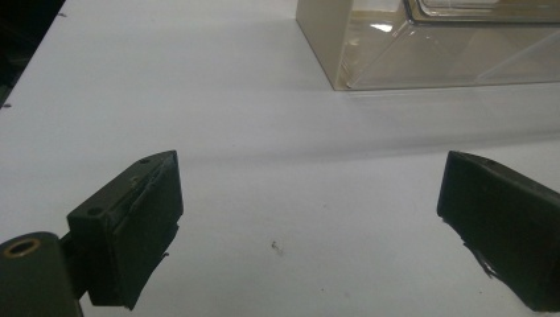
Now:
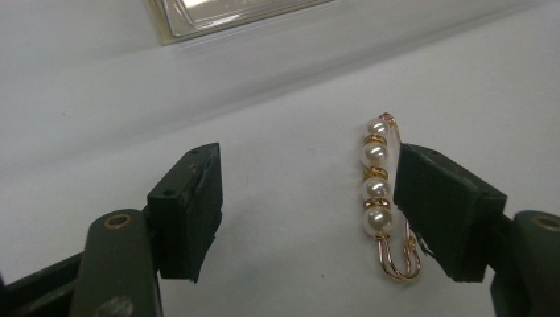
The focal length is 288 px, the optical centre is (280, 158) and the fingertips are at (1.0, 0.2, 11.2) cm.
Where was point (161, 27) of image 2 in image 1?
[337, 76]
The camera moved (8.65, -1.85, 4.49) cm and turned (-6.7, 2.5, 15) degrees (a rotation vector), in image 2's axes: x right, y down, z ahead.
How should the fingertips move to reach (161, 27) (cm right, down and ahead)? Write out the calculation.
In image 1: (337, 76)
Lens distortion: small
With the camera's turn undone = (337, 76) rotated by (6.7, -2.5, -15) degrees = (298, 28)
Parallax in x = 298 − 161 = 137 px
Pixels from centre = 298 − 280 = 18 px
Depth = (focal length × move right − pixels from centre × move ahead) / parallax = (288 × 8.65 − 18 × 4.49) / 137 = (2491.2 − 80.82) / 137 = 2410.38 / 137 = 17.6 cm
Right of the camera = (x − centre x) × depth / focal length = (161 − 280) × 17.6 / 288 = -7.3 cm
Down from the camera = (y − centre y) × depth / focal length = (27 − 158) × 17.6 / 288 = -8.0 cm
Offset = (right, down, depth) − fingertips = (-7.3, -8.0, 17.6) − (1.0, 0.2, 11.2) = (-8.3, -8.2, 6.4) cm
Would closing now pinch that exact spot? no
